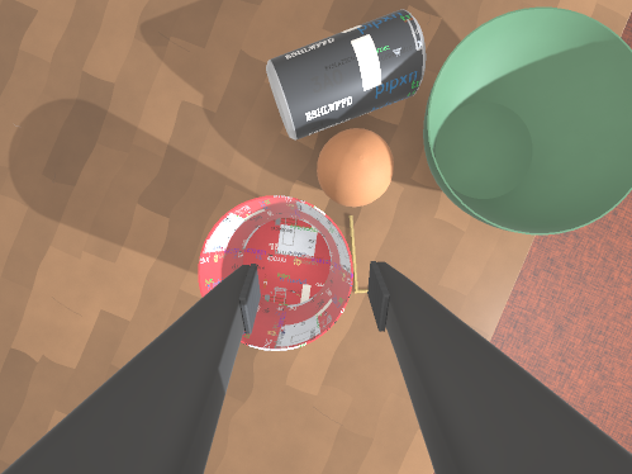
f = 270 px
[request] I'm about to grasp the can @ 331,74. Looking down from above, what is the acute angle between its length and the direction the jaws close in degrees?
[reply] 19
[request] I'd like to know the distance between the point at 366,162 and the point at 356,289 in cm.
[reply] 12.6
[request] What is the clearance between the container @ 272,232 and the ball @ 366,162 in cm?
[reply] 2.4
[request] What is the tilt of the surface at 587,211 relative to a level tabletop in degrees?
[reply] 74
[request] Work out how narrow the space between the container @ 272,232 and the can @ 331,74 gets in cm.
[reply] 6.5
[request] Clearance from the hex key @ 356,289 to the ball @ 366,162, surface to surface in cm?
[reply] 1.6
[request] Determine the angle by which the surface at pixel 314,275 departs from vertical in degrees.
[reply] 90
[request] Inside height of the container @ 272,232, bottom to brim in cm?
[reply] 8.9
